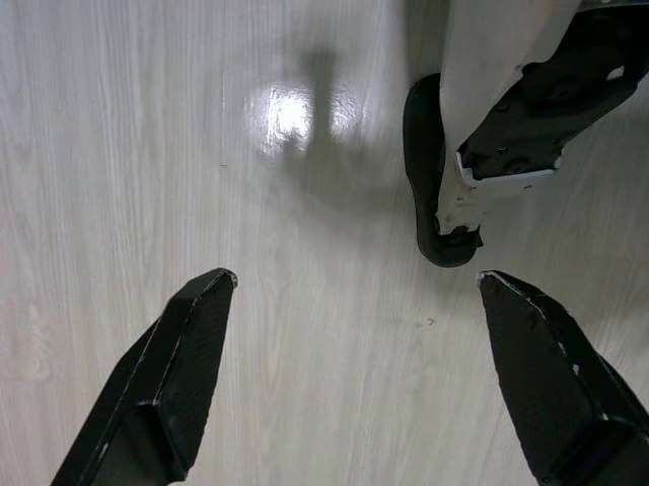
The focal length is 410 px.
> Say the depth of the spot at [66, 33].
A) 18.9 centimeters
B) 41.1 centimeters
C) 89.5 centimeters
B
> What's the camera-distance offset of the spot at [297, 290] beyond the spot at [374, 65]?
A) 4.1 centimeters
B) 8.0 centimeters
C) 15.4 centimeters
B
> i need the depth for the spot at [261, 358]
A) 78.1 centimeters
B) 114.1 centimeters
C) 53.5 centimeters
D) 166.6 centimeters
C
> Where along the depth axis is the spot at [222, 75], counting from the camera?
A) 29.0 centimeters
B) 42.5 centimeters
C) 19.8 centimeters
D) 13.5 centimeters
B
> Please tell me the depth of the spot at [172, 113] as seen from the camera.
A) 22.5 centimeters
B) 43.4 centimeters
B
